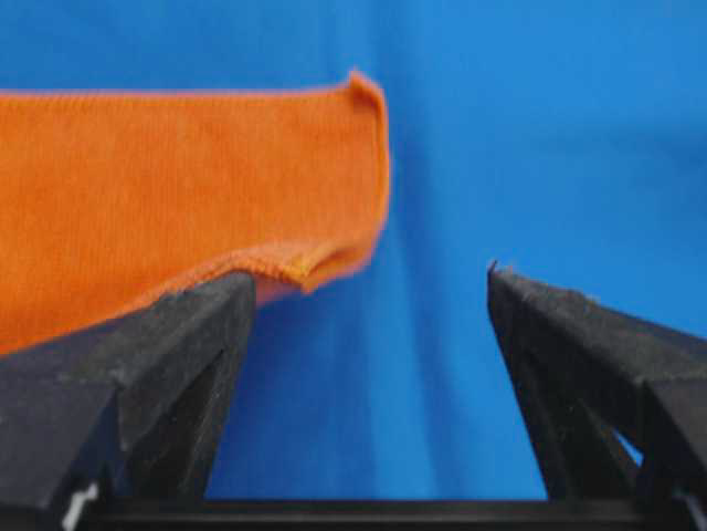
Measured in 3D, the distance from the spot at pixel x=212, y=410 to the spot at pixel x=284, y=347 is 4.3 inches.
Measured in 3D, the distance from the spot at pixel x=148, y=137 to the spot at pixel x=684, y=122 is 8.3 inches.
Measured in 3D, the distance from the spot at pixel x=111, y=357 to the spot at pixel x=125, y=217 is 6.6 inches.
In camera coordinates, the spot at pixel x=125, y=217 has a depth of 9.7 inches.
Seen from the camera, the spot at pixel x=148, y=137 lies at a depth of 10.1 inches.
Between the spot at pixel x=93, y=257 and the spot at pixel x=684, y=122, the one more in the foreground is the spot at pixel x=93, y=257.
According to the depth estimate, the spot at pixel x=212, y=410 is 5.1 inches from the camera.
